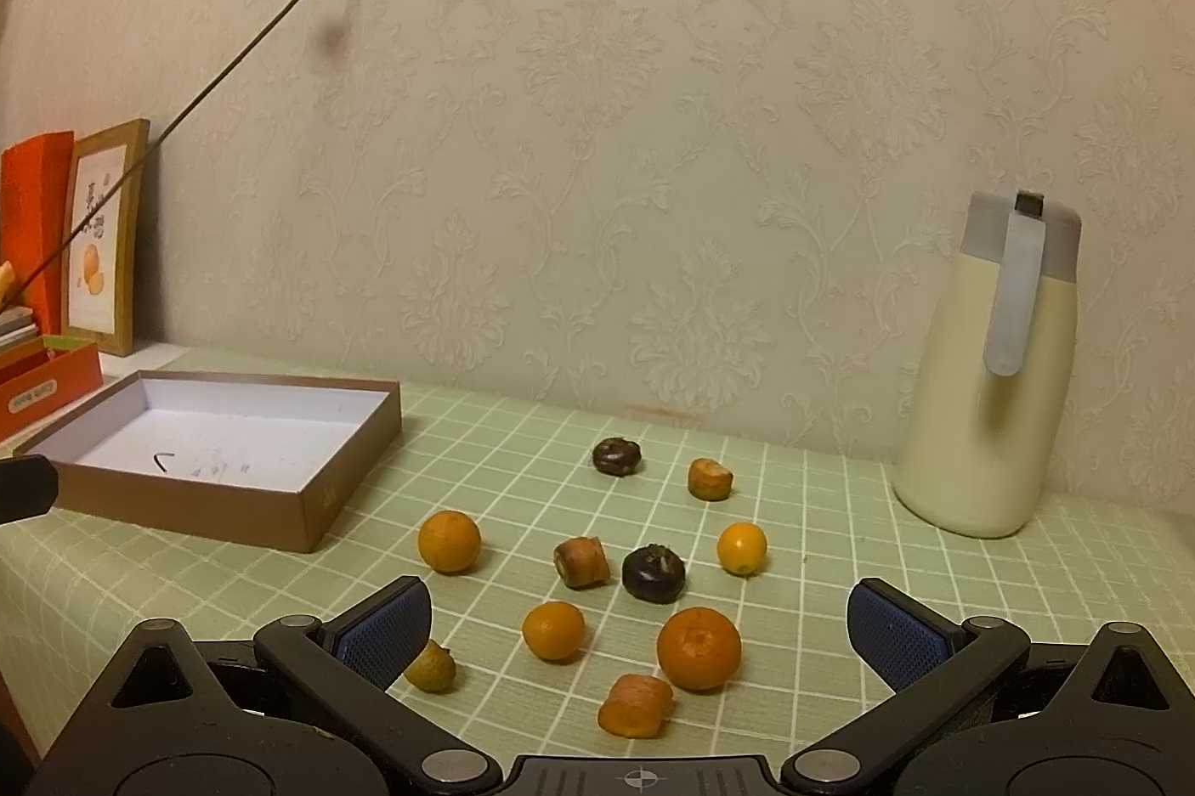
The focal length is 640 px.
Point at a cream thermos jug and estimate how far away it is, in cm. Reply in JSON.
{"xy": [995, 370], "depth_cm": 37.8}
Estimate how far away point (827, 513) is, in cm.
49.2
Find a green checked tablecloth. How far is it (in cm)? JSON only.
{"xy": [812, 608], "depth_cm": 38.2}
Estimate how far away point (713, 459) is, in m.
0.569
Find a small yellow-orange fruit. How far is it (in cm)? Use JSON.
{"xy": [742, 549], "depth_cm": 39.9}
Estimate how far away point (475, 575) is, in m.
0.384
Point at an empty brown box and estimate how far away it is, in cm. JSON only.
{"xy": [319, 502], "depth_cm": 38.9}
